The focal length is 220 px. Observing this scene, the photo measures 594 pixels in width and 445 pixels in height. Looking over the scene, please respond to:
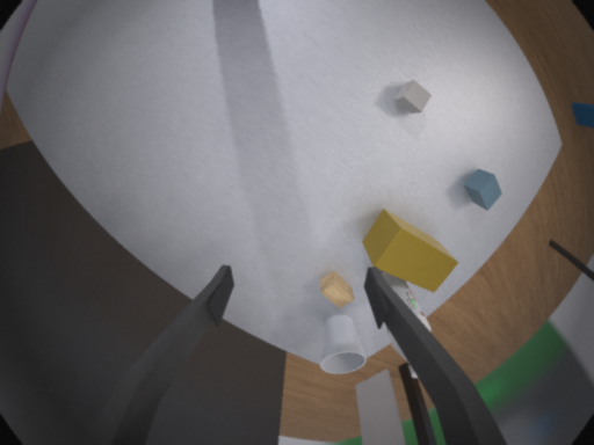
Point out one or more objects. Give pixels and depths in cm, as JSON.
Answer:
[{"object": "block", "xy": [407, 253], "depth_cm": 22.7}, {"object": "cup", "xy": [341, 342], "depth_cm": 28.6}]

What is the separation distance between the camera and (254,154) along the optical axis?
0.25 meters

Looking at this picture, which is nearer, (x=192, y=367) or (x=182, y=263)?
(x=182, y=263)

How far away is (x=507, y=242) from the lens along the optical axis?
1131mm

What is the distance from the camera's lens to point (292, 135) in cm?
24.0

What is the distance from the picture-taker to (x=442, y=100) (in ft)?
0.68

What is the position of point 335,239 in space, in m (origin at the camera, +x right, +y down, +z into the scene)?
(0.052, 0.023, 0.291)

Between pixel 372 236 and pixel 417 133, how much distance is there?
144 millimetres

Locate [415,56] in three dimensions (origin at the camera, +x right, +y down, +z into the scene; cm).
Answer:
(14.7, -20.6, 18.8)

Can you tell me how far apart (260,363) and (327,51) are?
2.558ft

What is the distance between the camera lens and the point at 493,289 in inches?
51.64

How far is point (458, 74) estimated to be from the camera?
0.19 metres

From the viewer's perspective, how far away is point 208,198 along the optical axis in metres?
0.28

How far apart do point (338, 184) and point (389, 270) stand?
0.393 ft

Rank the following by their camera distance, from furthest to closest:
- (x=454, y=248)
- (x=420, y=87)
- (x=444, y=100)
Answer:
(x=454, y=248) > (x=444, y=100) > (x=420, y=87)

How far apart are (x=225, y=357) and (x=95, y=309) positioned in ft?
1.29

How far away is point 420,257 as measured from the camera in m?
0.23

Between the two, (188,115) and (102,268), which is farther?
(102,268)
